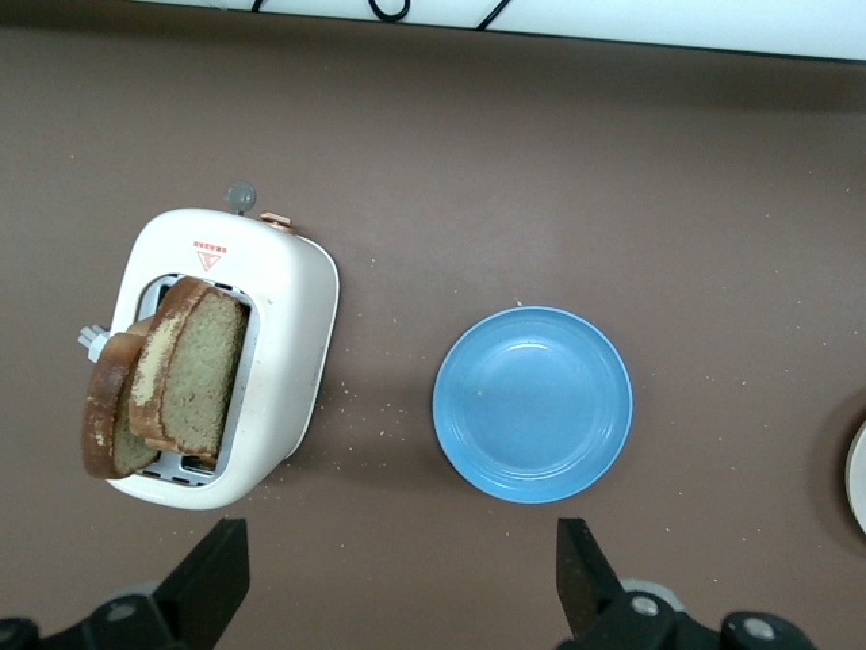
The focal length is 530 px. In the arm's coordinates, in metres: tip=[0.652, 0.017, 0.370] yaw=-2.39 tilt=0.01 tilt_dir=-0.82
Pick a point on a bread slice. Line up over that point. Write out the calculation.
Bread slice: pixel (187, 364)
Where the gripper would land: (428, 363)
Offset right in the picture ~ -0.141 m
Offset up in the picture ~ 0.033 m
Picture right, in the arm's axes = (cos(yaw), sin(yaw)) = (cos(-2.39), sin(-2.39)) = (-0.731, -0.683)
Picture up, in the arm's axes = (-sin(yaw), cos(yaw)) = (0.683, -0.731)
Move = offset right * picture right + offset up * picture up = -0.141 * (-0.731, -0.683) + 0.033 * (0.683, -0.731) = (0.126, 0.072) m
New position = tip + move = (0.652, 0.017) + (0.126, 0.072) = (0.778, 0.089) m
Distance to move = sqrt(0.126**2 + 0.072**2) = 0.145 m
Already lined up (within 0.02 m)? 0.145 >= 0.02, so no
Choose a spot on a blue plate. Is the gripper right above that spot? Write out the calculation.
Blue plate: pixel (533, 389)
Where the gripper would land: (428, 363)
Offset right in the picture ~ 0.107 m
Offset up in the picture ~ -0.028 m
Picture right, in the arm's axes = (cos(yaw), sin(yaw)) = (cos(-2.39), sin(-2.39)) = (-0.731, -0.683)
Picture up, in the arm's axes = (-sin(yaw), cos(yaw)) = (0.683, -0.731)
Move = offset right * picture right + offset up * picture up = 0.107 * (-0.731, -0.683) + (-0.028) * (0.683, -0.731) = (-0.097, -0.053) m
New position = tip + move = (0.652, 0.017) + (-0.097, -0.053) = (0.555, -0.036) m
Distance to move = sqrt((-0.097)**2 + (-0.053)**2) = 0.111 m
Lined up (within 0.02 m)? 0.111 >= 0.02, so no
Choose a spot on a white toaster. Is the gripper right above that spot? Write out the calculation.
White toaster: pixel (280, 274)
Where the gripper would land: (428, 363)
Offset right in the picture ~ -0.101 m
Offset up in the picture ~ 0.089 m
Picture right, in the arm's axes = (cos(yaw), sin(yaw)) = (cos(-2.39), sin(-2.39)) = (-0.731, -0.683)
Picture up, in the arm's axes = (-sin(yaw), cos(yaw)) = (0.683, -0.731)
Move = offset right * picture right + offset up * picture up = -0.101 * (-0.731, -0.683) + 0.089 * (0.683, -0.731) = (0.135, 0.004) m
New position = tip + move = (0.652, 0.017) + (0.135, 0.004) = (0.787, 0.021) m
Distance to move = sqrt(0.135**2 + 0.004**2) = 0.135 m
Lined up (within 0.02 m)? 0.135 >= 0.02, so no
